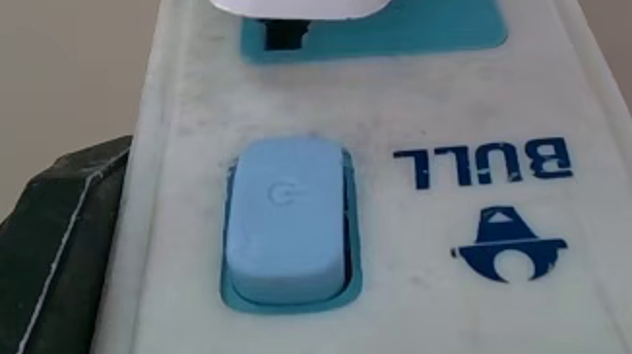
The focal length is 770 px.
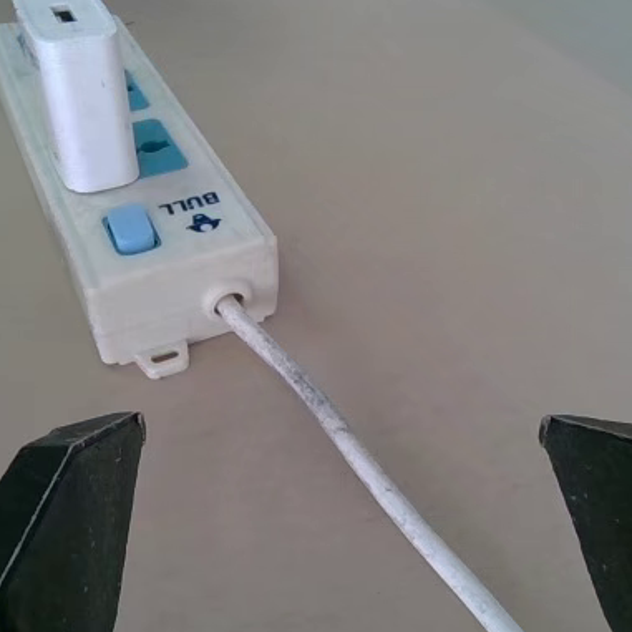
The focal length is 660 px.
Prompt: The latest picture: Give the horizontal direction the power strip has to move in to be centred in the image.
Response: right

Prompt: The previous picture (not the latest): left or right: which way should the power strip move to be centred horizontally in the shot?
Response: left

